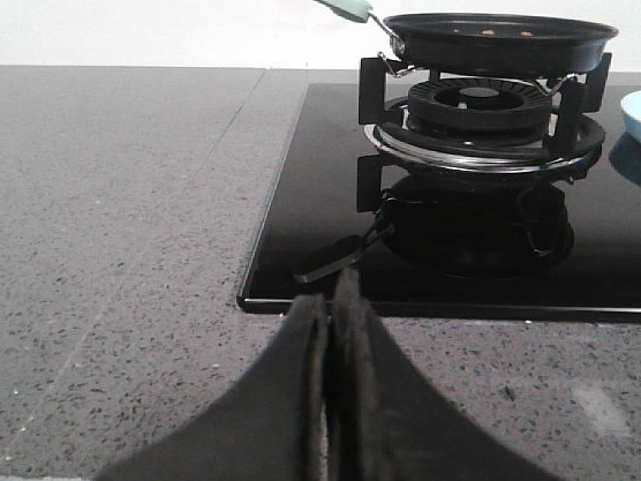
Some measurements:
Prompt: Which has more distance from the camera: the point at (612, 69) or the point at (46, 312)? Return JSON.
Response: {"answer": "point at (612, 69)"}

Prompt: Estimate, in the real 3D scene, the distance from the point at (594, 65) to the point at (612, 69). In mm, please. Roughly is fine. Return JSON.
Response: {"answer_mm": 386}

Prompt: When you look at this picture and think about how far things are from the camera, which would you say is nearer, the point at (594, 65) or the point at (286, 287)? Return JSON.
Response: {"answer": "point at (286, 287)"}

Prompt: Range to the point at (548, 152), in mm? Roughly is fine. Return JSON.
Response: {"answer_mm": 346}

Prompt: Is the point at (529, 127) more in the foreground than the point at (371, 77)? Return JSON.
Response: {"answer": true}

Prompt: How far is the point at (548, 152) to the point at (286, 287), in mm? Roughly is fine. Return JSON.
Response: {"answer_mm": 193}

Prompt: Tell me the distance between the point at (529, 127) and the point at (371, 77). In mm, please. Roughly is fine. Return JSON.
Response: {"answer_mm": 122}

